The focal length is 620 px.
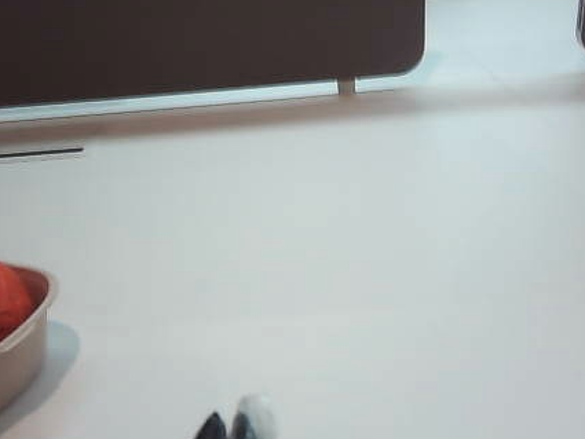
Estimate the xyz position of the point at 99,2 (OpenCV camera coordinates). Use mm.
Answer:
(-240, -271, 768)

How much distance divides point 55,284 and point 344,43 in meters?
0.535

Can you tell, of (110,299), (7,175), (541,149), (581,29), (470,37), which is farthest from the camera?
(470,37)

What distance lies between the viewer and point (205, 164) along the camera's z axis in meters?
0.646

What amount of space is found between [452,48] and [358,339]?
706mm

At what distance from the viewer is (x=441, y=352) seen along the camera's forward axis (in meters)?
0.371

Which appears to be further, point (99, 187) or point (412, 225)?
point (99, 187)

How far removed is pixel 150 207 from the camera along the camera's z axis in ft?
1.867

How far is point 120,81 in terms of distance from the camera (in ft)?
2.700

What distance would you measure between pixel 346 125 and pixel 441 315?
35.4 centimetres

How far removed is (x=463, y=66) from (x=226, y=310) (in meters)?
0.606

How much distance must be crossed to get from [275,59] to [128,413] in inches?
21.89

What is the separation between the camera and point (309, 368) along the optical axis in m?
0.368

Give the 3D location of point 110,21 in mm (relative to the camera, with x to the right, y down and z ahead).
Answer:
(-230, -251, 780)

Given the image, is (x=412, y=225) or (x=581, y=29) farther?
(x=581, y=29)

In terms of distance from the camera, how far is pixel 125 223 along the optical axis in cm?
54.6

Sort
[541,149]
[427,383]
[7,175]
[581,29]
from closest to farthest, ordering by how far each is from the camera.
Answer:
[427,383] → [541,149] → [7,175] → [581,29]

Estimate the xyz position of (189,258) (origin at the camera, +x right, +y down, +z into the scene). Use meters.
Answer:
(-0.080, 0.030, 0.487)

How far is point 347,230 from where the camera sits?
0.504 m

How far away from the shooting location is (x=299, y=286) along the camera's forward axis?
441mm

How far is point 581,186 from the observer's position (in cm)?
53.8

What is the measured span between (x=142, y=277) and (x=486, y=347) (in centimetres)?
24.7

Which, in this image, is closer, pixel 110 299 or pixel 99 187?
pixel 110 299
